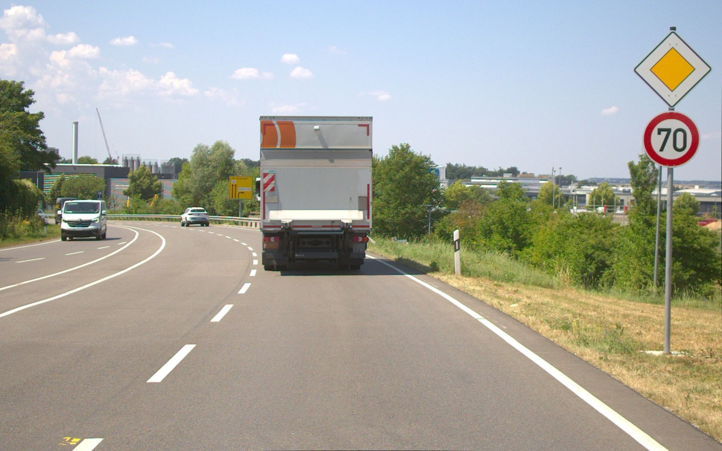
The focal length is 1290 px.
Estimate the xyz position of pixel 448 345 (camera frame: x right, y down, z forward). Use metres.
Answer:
(0.96, 1.33, 13.74)

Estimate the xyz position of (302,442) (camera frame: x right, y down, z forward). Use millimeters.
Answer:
(-358, 1406, 8239)

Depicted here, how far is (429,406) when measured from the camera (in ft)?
31.2

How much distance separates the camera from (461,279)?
2577cm

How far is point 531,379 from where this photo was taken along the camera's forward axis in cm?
1112

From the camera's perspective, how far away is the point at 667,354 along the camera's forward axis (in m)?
13.2

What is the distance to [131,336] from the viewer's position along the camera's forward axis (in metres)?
14.9

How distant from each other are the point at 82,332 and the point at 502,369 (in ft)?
19.2

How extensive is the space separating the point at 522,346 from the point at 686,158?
261cm

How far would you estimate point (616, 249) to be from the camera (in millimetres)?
55916

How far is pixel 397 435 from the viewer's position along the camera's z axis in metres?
8.43

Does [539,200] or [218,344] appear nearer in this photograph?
[218,344]

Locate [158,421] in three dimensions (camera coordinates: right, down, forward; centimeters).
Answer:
(-140, 139, 900)

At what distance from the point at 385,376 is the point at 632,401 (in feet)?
7.53

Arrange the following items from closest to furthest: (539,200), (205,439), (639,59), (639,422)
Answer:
(205,439)
(639,422)
(639,59)
(539,200)

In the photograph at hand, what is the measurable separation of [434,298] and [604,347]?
728cm

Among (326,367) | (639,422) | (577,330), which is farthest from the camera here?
(577,330)

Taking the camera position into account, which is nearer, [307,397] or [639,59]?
[307,397]

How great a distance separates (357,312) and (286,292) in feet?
14.3

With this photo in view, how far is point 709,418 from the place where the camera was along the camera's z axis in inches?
357

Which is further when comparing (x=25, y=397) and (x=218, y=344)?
(x=218, y=344)

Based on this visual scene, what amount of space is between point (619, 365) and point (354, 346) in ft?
9.55

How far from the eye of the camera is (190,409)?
9.53 meters
